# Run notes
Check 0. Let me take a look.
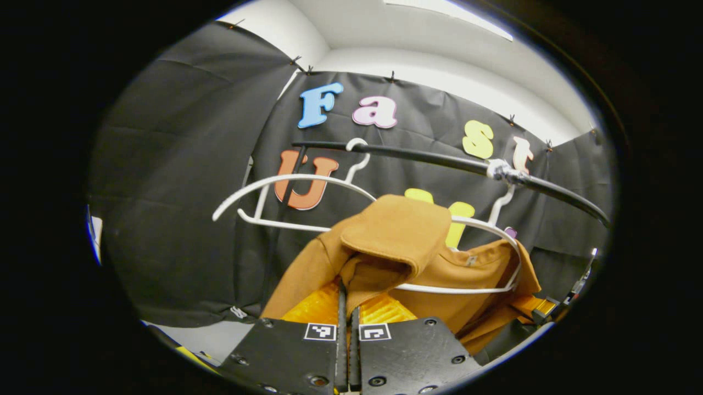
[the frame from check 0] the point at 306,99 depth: 820 millimetres
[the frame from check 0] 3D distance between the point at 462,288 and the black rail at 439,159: 188 millimetres
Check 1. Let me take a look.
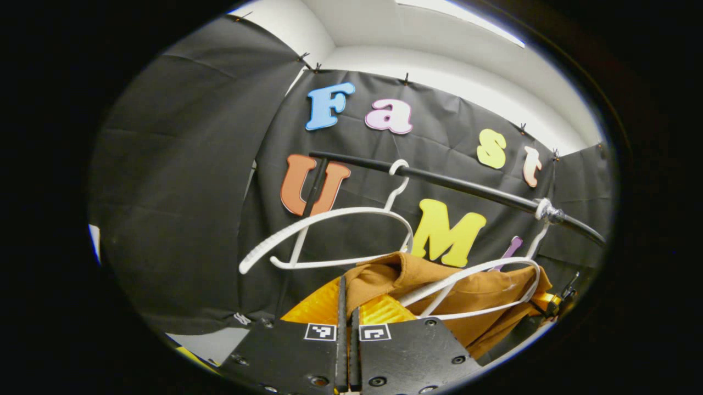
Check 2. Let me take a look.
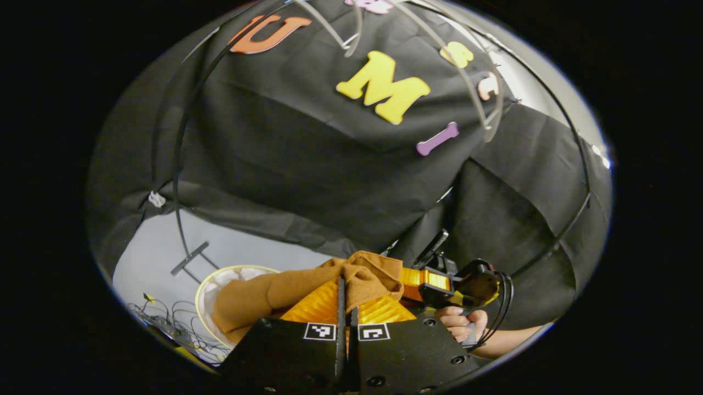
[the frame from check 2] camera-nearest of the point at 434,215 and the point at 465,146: the point at 465,146
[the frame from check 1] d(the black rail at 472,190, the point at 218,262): 1007 millimetres
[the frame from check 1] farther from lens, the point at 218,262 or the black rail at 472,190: the point at 218,262
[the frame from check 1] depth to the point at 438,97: 673 millimetres
